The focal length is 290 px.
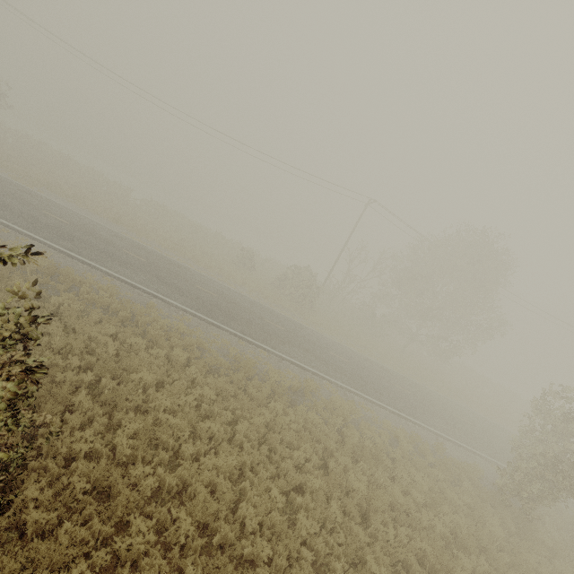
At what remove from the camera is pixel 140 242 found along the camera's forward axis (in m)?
21.6

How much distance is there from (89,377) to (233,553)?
229 inches

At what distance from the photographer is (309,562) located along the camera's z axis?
652 centimetres

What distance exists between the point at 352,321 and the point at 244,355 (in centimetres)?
2125

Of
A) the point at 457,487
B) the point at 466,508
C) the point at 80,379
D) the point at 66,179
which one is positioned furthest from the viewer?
the point at 66,179

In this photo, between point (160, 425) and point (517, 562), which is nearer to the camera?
point (160, 425)

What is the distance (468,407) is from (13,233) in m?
33.7

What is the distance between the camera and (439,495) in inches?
414

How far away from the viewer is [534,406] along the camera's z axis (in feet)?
52.3

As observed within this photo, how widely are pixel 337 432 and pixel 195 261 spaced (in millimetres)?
18287

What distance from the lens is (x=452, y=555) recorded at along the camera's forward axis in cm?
875

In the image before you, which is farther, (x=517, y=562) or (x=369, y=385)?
(x=369, y=385)

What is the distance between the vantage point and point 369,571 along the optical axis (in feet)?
22.3

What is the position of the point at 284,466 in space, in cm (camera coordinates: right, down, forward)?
(-7, 546, 872)

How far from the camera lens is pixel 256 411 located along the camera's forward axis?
10023mm

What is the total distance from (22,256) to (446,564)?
470 inches

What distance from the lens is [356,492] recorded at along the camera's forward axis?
931cm

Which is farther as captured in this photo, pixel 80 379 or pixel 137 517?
pixel 80 379

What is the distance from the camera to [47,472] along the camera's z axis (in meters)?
5.81

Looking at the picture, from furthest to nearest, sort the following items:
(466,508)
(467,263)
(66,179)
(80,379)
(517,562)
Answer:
(66,179) → (467,263) → (466,508) → (517,562) → (80,379)
